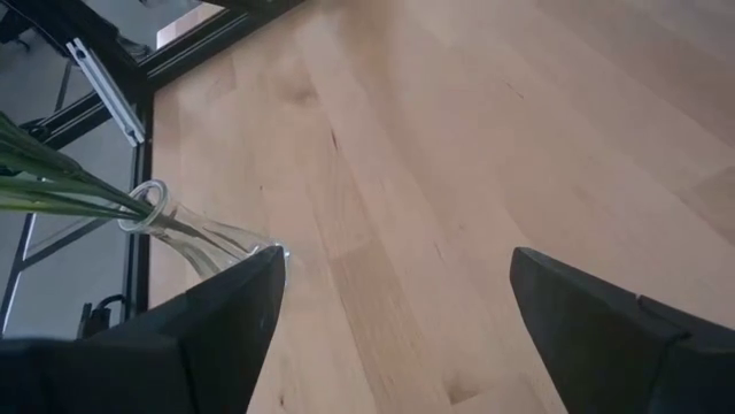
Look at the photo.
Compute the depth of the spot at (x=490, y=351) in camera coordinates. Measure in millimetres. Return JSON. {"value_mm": 229}
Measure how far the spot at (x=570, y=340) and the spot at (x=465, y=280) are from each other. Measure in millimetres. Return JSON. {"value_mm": 179}
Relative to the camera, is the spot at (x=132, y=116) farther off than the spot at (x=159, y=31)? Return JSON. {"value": false}
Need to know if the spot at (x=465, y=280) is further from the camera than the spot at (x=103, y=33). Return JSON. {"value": false}
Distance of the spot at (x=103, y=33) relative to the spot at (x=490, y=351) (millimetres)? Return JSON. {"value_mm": 616}
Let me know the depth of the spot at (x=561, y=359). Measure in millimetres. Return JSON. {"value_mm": 84}
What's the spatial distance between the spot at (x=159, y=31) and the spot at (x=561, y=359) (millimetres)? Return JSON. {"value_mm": 786}
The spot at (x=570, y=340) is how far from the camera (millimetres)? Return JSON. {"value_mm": 81}
